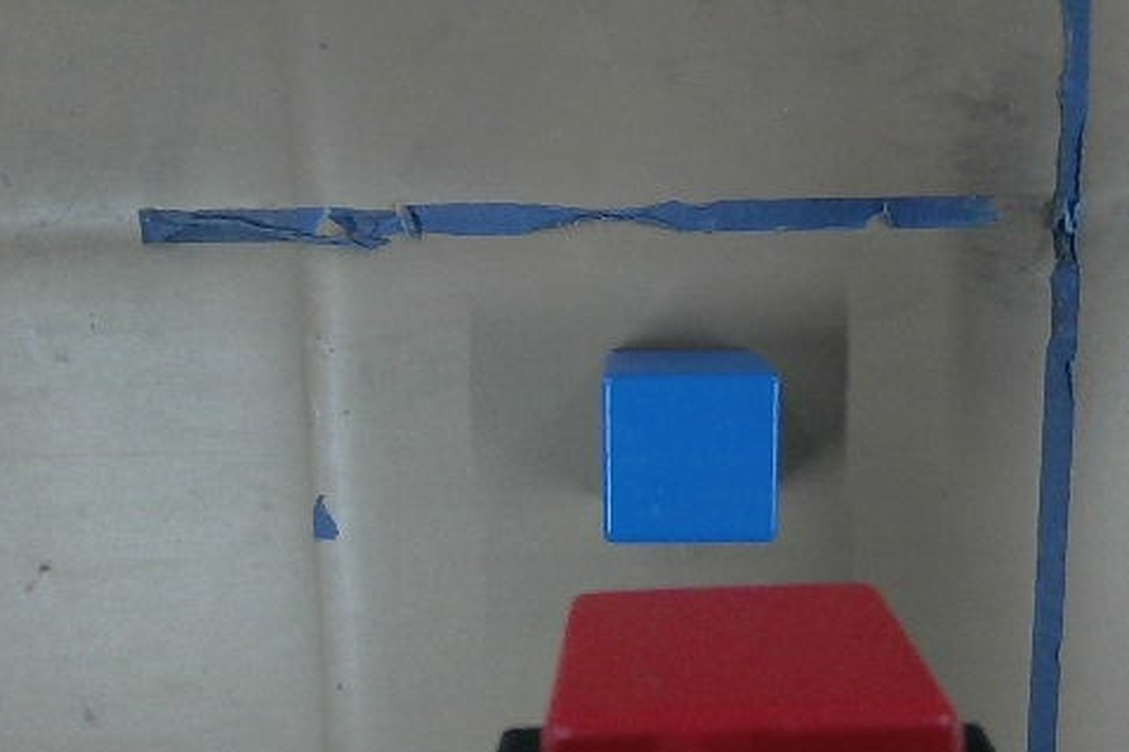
the blue block at 689,416, width
1: 5.2in
2: 3.1in
3: 1.9in
3
Could you estimate how far the blue block at 689,416 is from the camera?
1: 2.5in
2: 5.5in
3: 11.9in
3
Guess how far the red block at 757,743 is from the lens.
1: 0.6in
2: 5.1in
3: 2.5in
4: 1.3in
2
